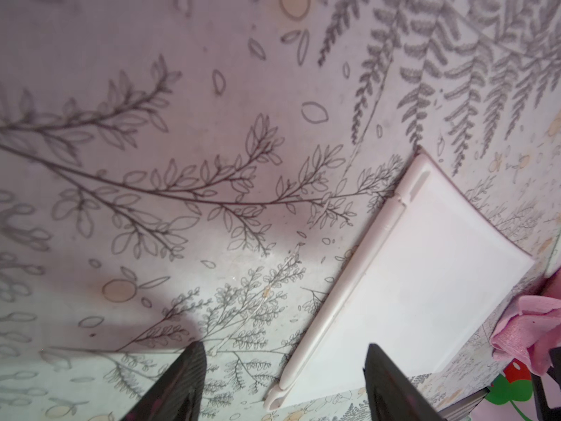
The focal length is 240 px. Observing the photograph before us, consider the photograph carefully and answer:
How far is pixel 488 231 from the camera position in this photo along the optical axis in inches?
6.34

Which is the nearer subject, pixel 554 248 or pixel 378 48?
pixel 378 48

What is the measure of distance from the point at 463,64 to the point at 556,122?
4.06 inches

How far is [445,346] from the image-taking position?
0.24 meters

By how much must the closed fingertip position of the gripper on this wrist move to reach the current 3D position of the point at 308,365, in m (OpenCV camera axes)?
(0.013, 0.037, 0.049)

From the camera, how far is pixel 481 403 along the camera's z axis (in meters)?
0.54

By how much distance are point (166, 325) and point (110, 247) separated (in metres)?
0.04

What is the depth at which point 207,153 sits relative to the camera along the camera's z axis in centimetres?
7.0

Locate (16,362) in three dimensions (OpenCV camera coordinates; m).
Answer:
(-0.081, 0.044, 0.075)

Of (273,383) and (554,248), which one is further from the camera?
(554,248)

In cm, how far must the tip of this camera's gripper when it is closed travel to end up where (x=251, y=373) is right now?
4.6

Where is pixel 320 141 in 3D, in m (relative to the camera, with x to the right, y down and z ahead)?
(0.014, -0.022, 0.082)

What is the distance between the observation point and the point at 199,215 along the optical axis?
77 millimetres

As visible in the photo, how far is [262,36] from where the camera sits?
6.3 cm

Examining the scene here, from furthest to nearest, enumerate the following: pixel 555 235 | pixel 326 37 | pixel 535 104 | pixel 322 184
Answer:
pixel 555 235, pixel 535 104, pixel 322 184, pixel 326 37

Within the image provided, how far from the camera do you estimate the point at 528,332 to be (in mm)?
278

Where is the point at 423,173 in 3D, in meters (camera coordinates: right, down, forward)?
(0.067, -0.016, 0.108)

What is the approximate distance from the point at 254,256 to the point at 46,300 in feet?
0.20

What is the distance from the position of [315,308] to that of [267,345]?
0.03 metres

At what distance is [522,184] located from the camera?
151 mm

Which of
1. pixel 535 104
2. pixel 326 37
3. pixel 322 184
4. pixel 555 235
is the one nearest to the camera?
pixel 326 37

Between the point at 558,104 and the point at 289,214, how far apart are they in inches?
6.59

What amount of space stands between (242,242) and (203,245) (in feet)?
0.04

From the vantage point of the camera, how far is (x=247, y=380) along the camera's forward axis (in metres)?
0.13

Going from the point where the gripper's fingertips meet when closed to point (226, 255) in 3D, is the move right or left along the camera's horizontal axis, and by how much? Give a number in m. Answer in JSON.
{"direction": "left", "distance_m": 0.024}

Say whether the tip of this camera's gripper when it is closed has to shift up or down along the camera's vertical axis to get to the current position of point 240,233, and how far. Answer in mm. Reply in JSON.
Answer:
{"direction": "up", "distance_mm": 45}

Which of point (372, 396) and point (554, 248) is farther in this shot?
point (554, 248)
